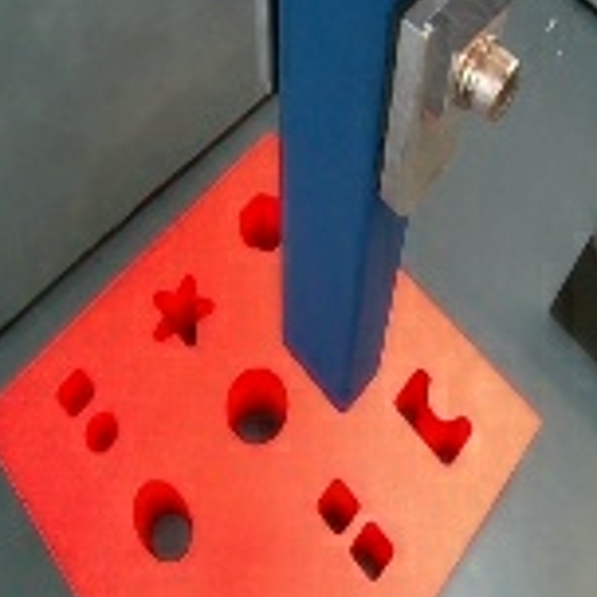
[request] Measure the red block at (x=115, y=363) to the spot at (x=25, y=284), straight line. A rough figure will do. It may not be in the frame, in which case answer absent.
[reply] 11 cm
[request] Give the 3D distance separating the spot at (x=249, y=214) and the spot at (x=155, y=96). A rough figure will do.
[reply] 11 cm
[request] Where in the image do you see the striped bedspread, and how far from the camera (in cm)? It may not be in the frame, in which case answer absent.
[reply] absent
